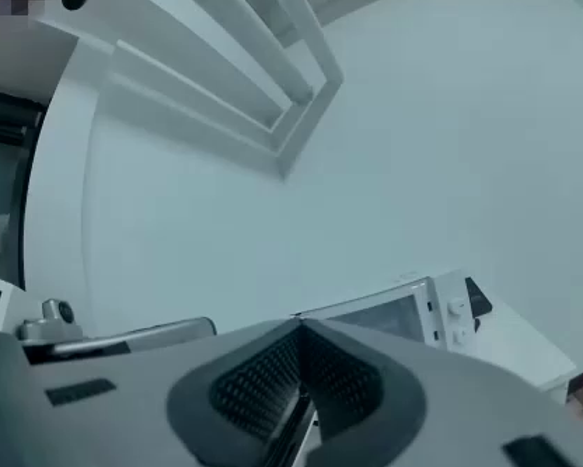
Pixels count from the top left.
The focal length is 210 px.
At which pixel can you see a microwave, and how far away, in cm?
(393,313), 65.4 centimetres
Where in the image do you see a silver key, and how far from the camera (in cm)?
I don't see a silver key.
What's the distance to the spot at (358,154) from the camera position? Answer in cm. Tell me briefly.
It's about 97.1 centimetres away.
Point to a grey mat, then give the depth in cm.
I can't spot any grey mat.
